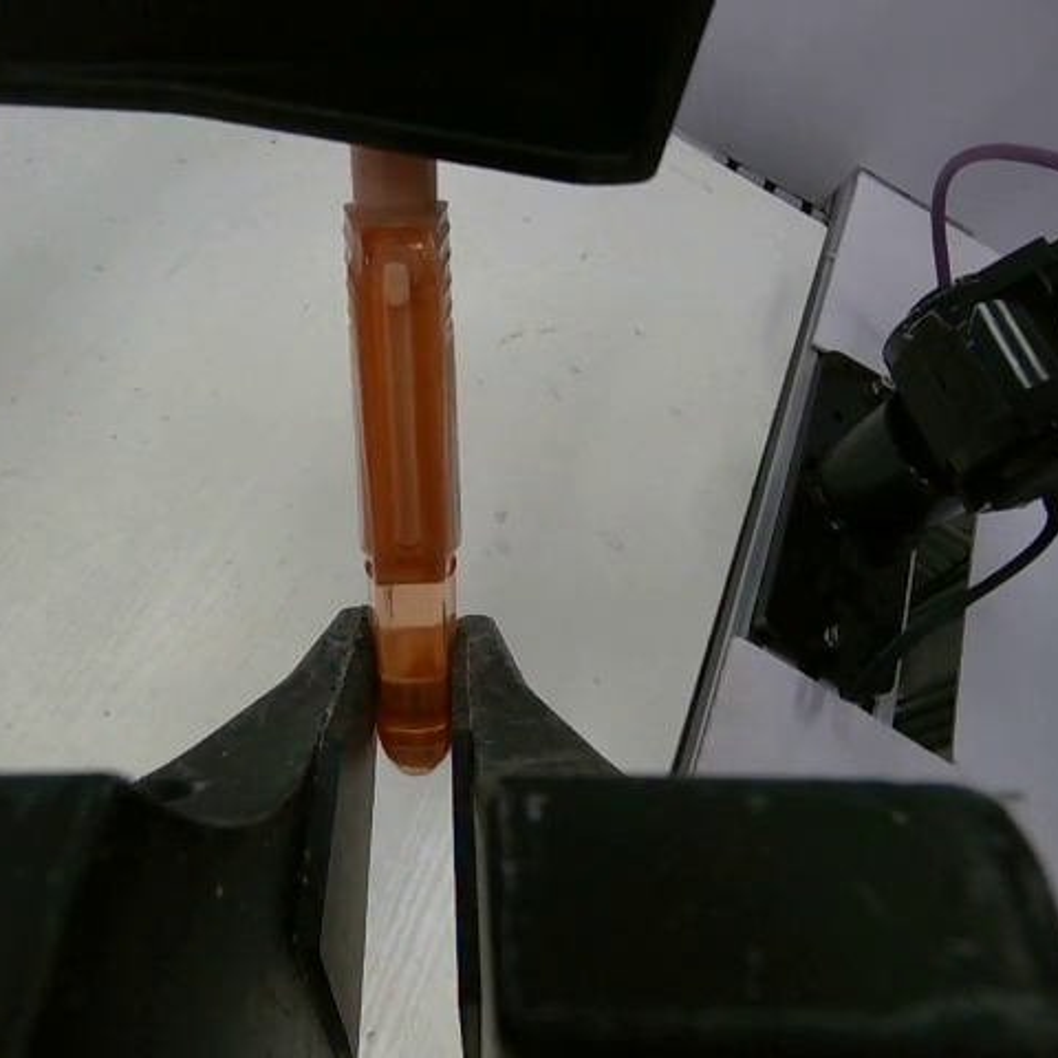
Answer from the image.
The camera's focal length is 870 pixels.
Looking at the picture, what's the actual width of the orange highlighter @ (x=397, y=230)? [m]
The width across the orange highlighter @ (x=397, y=230) works out to 0.012 m.
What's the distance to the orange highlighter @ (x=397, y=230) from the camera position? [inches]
The range from the camera to the orange highlighter @ (x=397, y=230) is 3.7 in.
